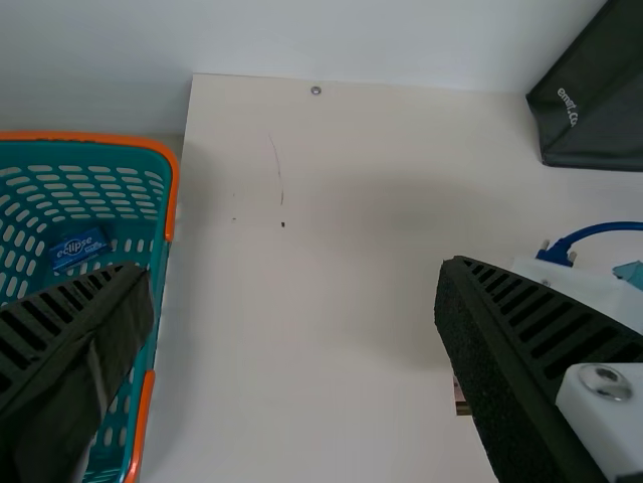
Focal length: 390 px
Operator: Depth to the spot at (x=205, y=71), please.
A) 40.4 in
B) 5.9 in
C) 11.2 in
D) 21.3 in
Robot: D
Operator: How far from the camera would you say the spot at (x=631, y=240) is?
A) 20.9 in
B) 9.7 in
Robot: A
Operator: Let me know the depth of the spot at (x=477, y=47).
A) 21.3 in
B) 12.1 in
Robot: A
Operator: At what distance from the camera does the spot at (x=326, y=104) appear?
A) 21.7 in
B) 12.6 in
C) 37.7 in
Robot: A
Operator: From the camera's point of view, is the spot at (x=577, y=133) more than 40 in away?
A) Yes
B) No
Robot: B
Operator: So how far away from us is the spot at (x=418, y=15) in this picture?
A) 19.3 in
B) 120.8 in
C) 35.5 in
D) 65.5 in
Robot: A
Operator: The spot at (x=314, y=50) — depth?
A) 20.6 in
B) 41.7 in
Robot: A
